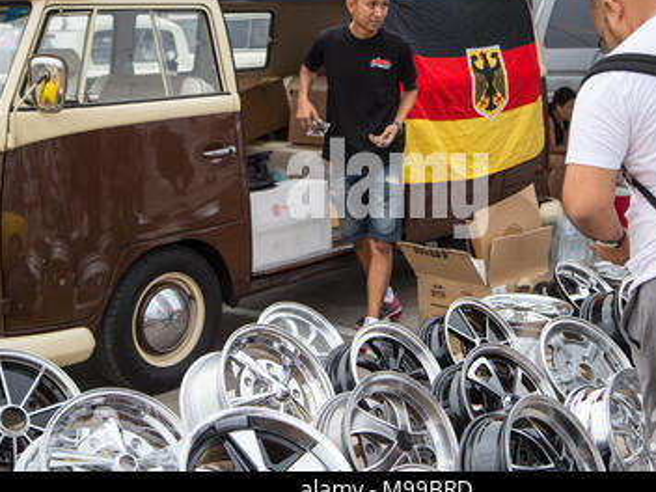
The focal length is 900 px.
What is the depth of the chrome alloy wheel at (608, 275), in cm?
551.2
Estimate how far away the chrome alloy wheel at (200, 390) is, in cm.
319.5
